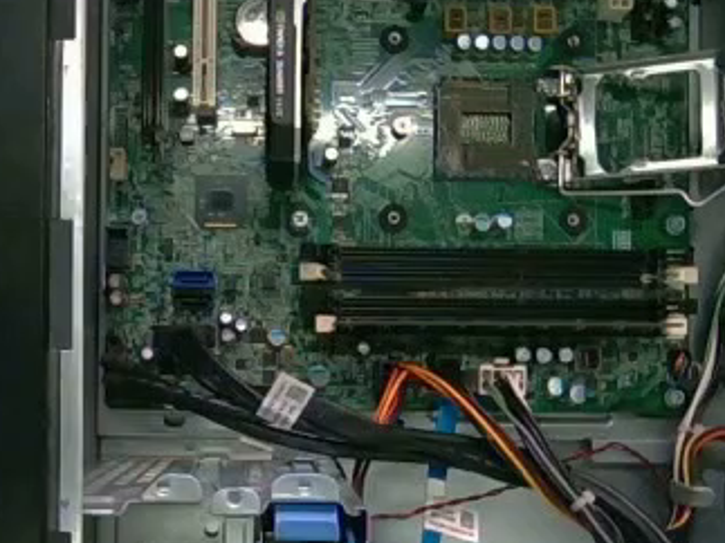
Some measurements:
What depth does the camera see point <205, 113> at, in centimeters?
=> 37.1
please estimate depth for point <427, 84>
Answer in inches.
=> 15.3
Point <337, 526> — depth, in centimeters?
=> 22.1
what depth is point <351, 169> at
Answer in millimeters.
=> 381
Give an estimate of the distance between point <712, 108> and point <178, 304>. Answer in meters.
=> 0.227
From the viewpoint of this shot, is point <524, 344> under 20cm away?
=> No
